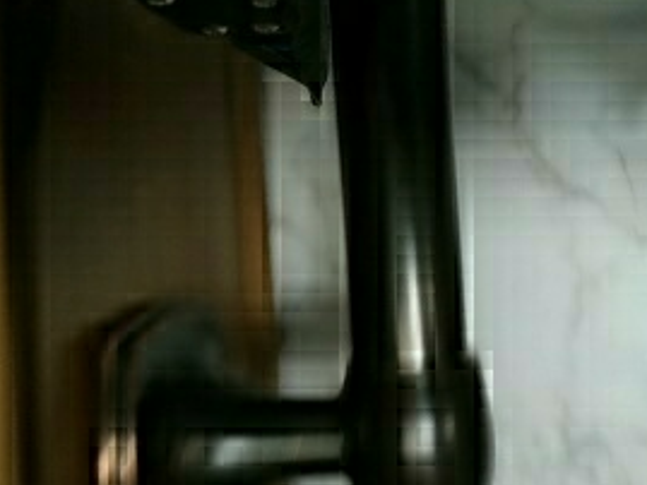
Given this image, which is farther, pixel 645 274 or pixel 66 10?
pixel 645 274

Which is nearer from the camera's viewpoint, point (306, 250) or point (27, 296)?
point (27, 296)

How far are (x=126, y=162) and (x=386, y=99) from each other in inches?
1.91

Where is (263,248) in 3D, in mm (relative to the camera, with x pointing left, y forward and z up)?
(17, 212, -2)

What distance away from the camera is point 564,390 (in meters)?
0.203

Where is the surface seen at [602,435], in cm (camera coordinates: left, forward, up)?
(-7.7, 20.1, -5.3)

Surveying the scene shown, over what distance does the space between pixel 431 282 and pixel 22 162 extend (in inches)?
2.60

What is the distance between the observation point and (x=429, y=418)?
124mm

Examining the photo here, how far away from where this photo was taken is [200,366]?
14.7 centimetres

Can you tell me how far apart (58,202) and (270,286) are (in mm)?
106

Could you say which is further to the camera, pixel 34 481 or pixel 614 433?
pixel 614 433

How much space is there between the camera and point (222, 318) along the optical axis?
184 millimetres

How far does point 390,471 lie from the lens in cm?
12.6

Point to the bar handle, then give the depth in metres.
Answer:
[400, 207], 0.127 metres

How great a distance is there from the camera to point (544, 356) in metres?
0.204

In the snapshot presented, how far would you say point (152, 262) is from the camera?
0.146 m

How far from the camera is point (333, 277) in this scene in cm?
21.5

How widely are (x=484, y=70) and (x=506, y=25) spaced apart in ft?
0.045
